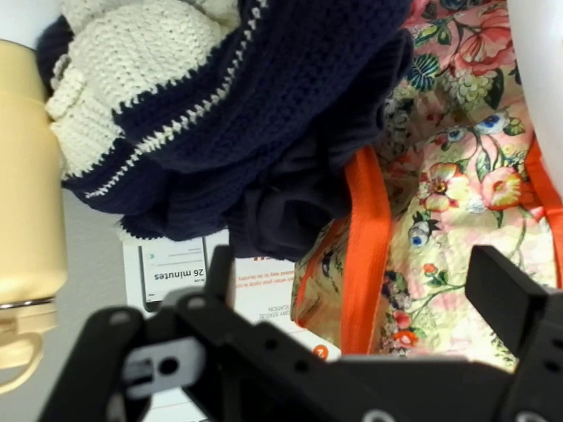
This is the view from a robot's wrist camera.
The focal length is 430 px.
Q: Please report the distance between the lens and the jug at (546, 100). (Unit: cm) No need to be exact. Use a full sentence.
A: The jug at (546, 100) is at a depth of 25 cm.
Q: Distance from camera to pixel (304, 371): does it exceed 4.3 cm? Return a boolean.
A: true
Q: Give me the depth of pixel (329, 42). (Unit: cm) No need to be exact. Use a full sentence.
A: The z-distance from the camera to pixel (329, 42) is 24 cm.
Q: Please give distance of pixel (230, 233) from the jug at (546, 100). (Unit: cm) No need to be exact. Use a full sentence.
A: Pixel (230, 233) and the jug at (546, 100) sit about 27 cm from each other.
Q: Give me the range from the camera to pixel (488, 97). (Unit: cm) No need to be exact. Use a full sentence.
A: Along the camera's viewing axis, pixel (488, 97) is 28 cm out.
